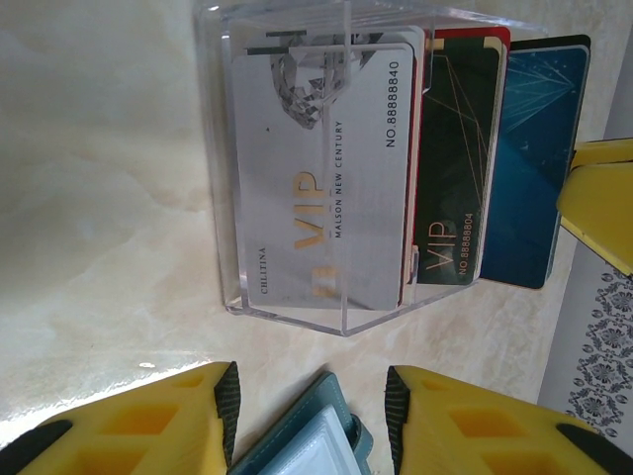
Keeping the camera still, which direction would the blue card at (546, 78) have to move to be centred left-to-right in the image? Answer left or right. left
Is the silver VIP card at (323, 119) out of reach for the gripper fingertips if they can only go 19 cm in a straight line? no
